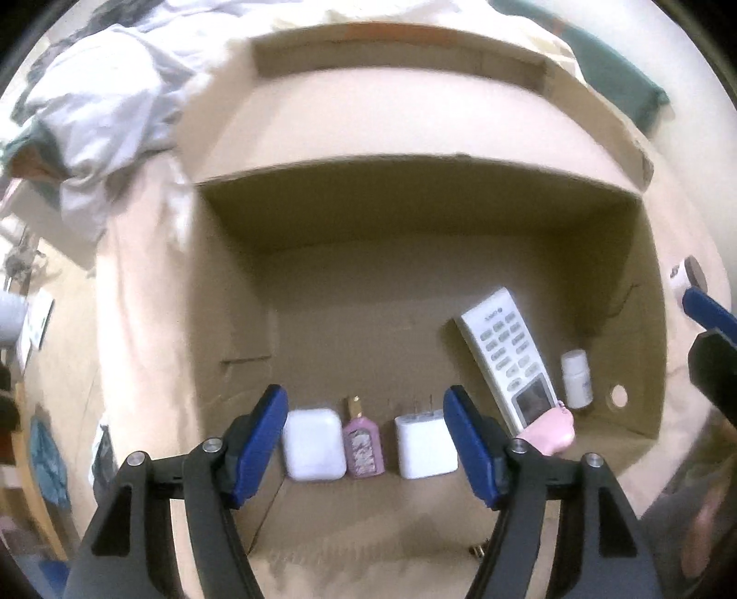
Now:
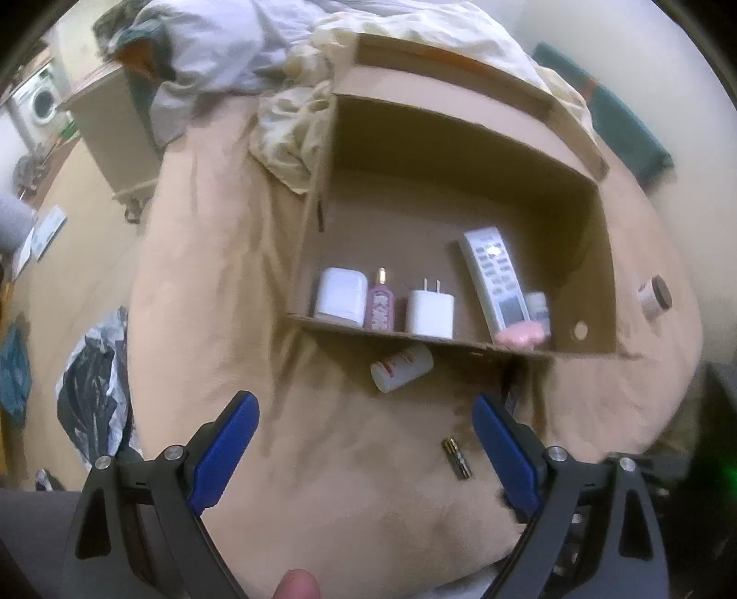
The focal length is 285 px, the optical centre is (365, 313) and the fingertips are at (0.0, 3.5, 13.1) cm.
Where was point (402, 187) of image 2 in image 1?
[361, 255]
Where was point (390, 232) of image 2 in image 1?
[356, 334]
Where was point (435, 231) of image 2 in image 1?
[420, 314]
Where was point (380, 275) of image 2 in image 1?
[354, 407]
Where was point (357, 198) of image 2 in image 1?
[302, 294]
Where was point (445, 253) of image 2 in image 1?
[439, 343]
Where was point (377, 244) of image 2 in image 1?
[343, 358]
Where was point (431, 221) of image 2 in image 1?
[412, 299]
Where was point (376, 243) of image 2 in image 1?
[341, 357]
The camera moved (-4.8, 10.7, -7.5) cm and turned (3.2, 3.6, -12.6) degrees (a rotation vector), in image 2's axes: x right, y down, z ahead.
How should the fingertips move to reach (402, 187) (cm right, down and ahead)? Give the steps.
In image 1: (361, 255)
Lens distortion: too large to triangulate
Estimated depth ≈ 28.8 cm
Right of the camera ≈ 4.0 cm
Down from the camera ≈ -13.8 cm
Offset = (right, down, depth) - fingertips = (4.0, -13.8, 28.8) - (0.0, 3.5, 13.1) = (4.0, -17.3, 15.7) cm
Would the fingertips close on that exact spot? no
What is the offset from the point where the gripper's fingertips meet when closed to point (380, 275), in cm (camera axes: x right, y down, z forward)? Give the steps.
In image 1: (354, 407)
Lens distortion: small
Corrected for the turn = (354, 407) rotated by (-3.2, -3.6, 12.6) degrees = (313, 419)
Parallax in y = 419 - 275 = 144 px
Pixels from centre = 419 - 313 = 106 px
Depth = (focal length × move down - pixels from centre × move ahead) / parallax = (285 × 10.7 - 106 × (-7.5)) / 144 = (3049.5 - (-795)) / 144 = 3844.5 / 144 = 26.7 cm
Right of the camera = (x - centre x) × depth / focal length = (380 - 365) × 26.7 / 285 = 1.4 cm
Down from the camera = (y - centre y) × depth / focal length = (275 - 313) × 26.7 / 285 = -3.6 cm
Offset = (right, down, depth) - fingertips = (1.4, -3.6, 26.7) - (0.0, 3.5, 13.1) = (1.4, -7.1, 13.6) cm
Would the fingertips close on that exact spot? no
